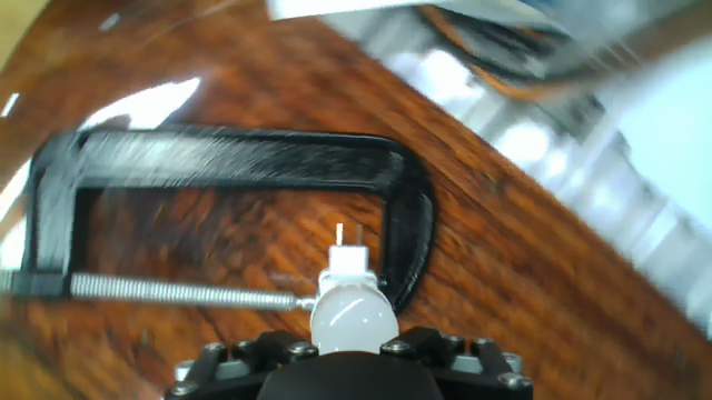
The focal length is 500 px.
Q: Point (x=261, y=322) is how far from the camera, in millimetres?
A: 382 mm
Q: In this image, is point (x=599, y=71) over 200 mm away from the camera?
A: yes
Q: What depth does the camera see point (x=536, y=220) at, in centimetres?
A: 38.9 cm
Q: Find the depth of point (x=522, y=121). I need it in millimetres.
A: 389 mm
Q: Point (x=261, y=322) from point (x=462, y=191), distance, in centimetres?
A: 18.3 cm
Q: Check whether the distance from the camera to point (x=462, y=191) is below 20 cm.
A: no
